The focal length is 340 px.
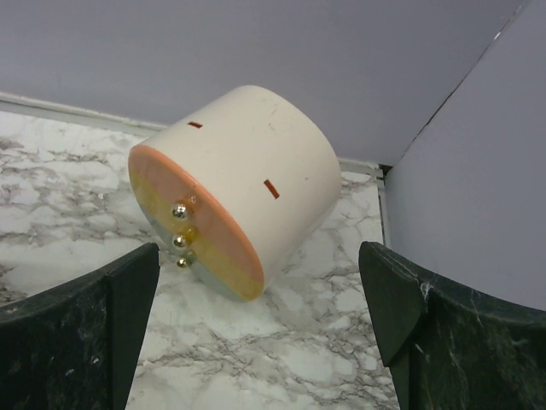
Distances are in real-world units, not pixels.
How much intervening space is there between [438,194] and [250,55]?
38.3 centimetres

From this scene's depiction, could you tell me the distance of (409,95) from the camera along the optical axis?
0.578 meters

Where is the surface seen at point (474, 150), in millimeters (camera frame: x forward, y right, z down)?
(485, 292, -81)

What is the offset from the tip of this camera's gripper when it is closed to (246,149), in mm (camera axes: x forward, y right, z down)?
(206, -22, -78)

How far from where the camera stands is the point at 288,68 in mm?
551

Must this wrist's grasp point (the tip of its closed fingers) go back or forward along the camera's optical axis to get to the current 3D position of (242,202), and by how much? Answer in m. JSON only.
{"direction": "forward", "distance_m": 0.181}

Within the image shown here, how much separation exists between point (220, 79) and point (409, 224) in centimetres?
43.3

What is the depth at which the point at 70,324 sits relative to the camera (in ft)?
0.268

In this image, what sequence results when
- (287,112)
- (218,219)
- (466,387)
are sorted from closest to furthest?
(466,387) → (218,219) → (287,112)

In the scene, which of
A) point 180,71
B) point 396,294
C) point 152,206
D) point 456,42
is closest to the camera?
point 396,294

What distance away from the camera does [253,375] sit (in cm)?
48.0

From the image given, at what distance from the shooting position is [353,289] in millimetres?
574

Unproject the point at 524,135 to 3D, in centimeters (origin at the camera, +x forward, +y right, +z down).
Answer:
(40.3, 30.3, -8.6)

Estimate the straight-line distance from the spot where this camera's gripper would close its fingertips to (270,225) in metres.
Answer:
0.196

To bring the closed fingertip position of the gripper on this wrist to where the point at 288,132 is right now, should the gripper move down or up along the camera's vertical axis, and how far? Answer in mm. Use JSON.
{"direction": "up", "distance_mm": 102}

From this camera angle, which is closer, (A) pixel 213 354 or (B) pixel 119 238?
(A) pixel 213 354

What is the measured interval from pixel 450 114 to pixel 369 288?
528mm

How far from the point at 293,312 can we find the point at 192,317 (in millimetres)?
158

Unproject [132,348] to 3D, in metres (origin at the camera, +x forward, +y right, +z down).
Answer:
(0.118, -0.050, 0.050)

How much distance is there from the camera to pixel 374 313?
0.131m

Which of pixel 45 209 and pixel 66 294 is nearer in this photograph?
pixel 66 294

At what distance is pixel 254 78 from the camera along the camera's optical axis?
572 mm

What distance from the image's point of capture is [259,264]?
1.124 ft

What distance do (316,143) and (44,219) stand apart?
0.447m

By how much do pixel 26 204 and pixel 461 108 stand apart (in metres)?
0.715

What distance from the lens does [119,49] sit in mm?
541
